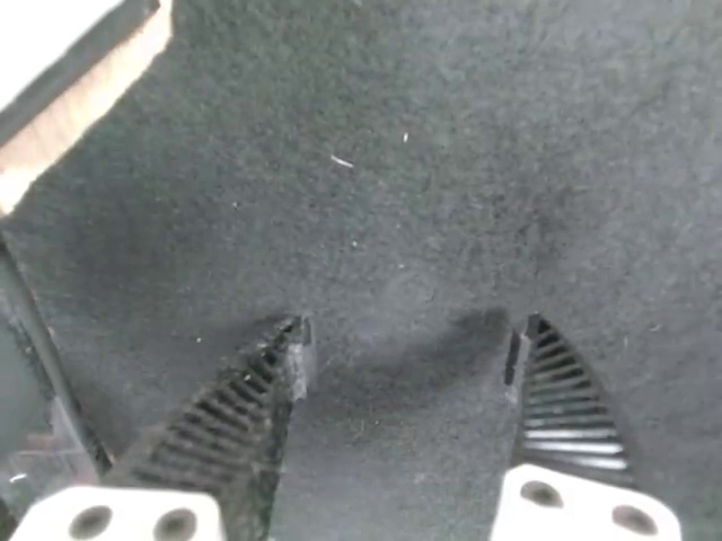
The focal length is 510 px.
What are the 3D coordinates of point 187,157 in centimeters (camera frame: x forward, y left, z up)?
(11.0, 3.6, 2.3)

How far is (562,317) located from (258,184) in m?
0.082

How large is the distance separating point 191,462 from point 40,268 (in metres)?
0.071

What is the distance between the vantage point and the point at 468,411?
5.79 inches

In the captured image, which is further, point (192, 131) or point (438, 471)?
point (438, 471)

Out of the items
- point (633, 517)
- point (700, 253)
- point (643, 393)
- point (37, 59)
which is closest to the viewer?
point (633, 517)

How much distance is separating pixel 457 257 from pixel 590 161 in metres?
0.035

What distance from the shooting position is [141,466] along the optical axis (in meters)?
0.084

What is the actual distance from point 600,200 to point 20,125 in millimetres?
124

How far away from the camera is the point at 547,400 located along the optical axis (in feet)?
0.310

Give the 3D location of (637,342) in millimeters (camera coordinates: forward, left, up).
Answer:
(133, -73, -21)

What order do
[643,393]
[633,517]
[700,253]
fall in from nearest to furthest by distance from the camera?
[633,517], [700,253], [643,393]

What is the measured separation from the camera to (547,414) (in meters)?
0.091

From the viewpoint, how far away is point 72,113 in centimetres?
10.6

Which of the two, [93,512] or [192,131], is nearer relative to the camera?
[93,512]

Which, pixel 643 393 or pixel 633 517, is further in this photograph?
pixel 643 393

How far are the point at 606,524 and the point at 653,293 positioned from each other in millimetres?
73

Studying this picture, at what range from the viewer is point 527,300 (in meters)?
0.127

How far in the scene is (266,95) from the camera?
0.103 m

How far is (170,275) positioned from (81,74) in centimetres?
4.8

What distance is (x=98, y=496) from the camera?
76 millimetres

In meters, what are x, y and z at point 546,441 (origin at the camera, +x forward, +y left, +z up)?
(0.086, -0.032, -0.030)

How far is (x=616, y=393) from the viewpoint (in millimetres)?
143
